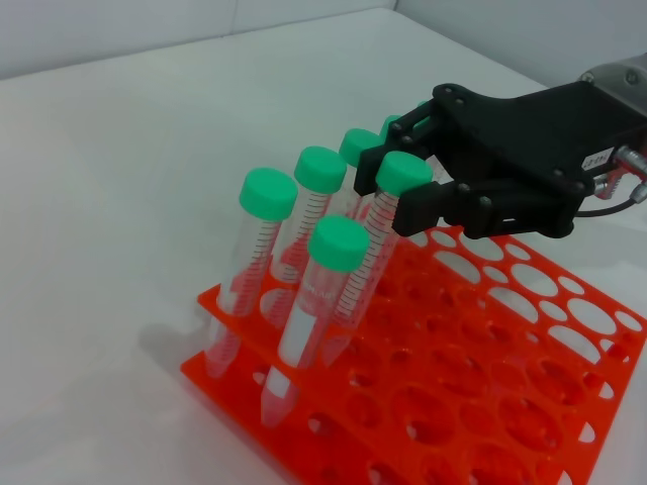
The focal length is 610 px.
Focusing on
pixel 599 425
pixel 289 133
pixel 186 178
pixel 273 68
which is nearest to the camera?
pixel 599 425

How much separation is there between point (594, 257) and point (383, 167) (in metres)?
0.33

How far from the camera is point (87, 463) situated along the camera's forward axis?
0.809 feet

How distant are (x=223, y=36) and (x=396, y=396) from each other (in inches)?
19.15

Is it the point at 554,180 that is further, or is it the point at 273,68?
the point at 273,68

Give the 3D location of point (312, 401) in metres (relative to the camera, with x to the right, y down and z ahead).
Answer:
(-0.001, 0.060, 0.238)

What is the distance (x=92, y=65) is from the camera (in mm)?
503

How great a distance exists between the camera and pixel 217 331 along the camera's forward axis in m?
0.27

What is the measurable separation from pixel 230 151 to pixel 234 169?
25 millimetres

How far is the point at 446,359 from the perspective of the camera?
0.990 feet

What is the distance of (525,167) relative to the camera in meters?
0.25

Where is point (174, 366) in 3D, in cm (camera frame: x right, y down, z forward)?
(-6.8, 5.8, 29.6)

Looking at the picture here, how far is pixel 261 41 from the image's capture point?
65.7cm

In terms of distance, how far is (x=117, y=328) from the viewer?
0.30 meters

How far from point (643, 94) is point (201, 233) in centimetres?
25.0

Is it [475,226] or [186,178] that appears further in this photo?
[186,178]

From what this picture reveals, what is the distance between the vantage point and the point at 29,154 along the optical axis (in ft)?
1.27
